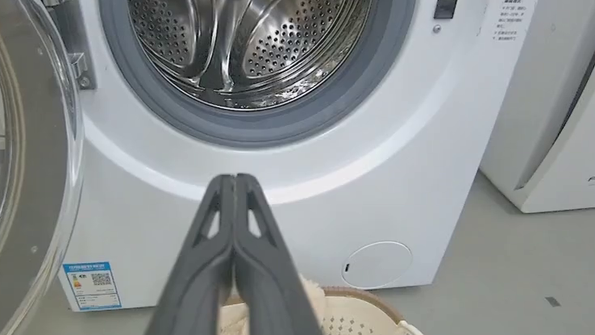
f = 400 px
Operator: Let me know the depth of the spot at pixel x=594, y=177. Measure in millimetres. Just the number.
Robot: 889
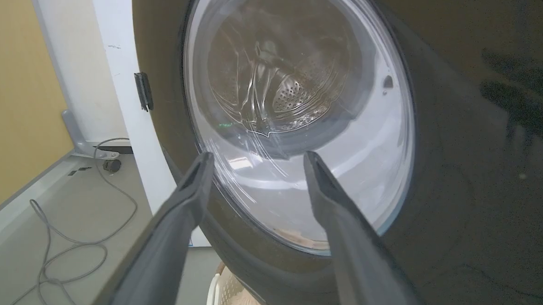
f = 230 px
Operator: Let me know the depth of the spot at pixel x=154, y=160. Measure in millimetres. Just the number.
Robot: 463
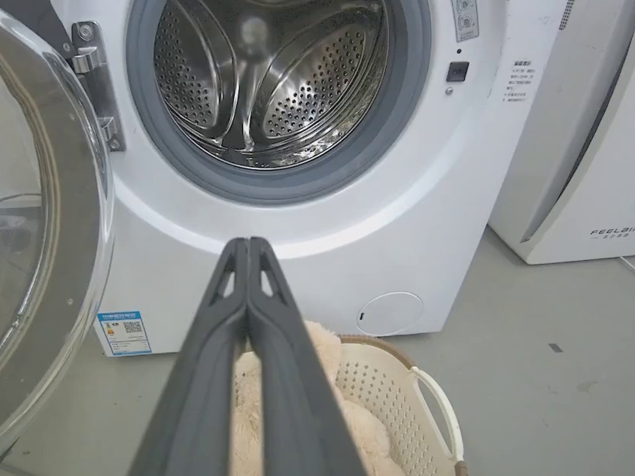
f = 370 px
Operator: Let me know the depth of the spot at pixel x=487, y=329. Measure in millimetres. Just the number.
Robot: 778
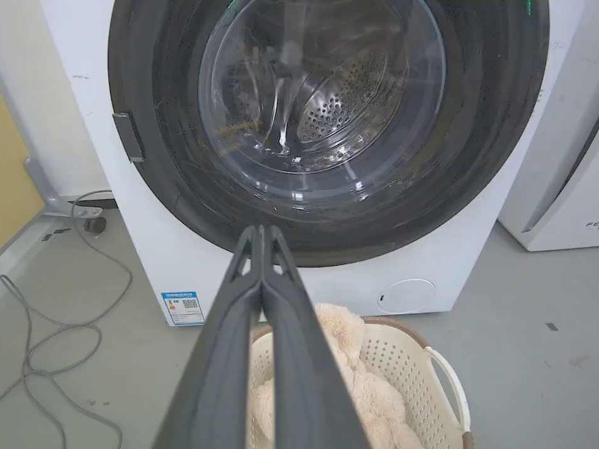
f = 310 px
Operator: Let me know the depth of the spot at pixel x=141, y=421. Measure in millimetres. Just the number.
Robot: 527
